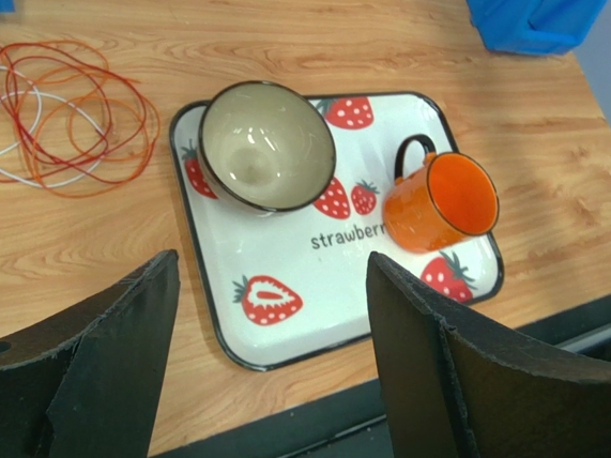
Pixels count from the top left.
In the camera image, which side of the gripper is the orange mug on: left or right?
right
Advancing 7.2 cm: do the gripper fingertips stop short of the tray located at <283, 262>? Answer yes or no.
yes
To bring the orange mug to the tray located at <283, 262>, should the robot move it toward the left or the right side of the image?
left
